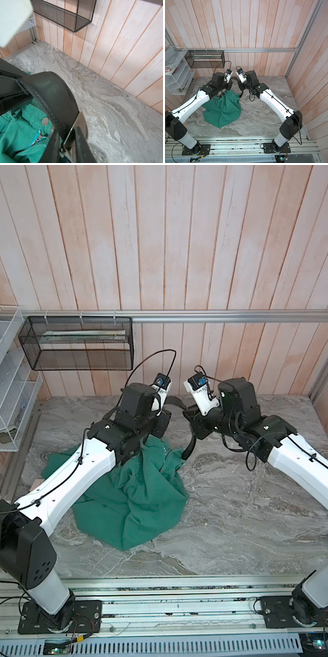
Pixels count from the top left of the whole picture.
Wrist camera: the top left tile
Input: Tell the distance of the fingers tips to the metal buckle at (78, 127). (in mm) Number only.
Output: 13
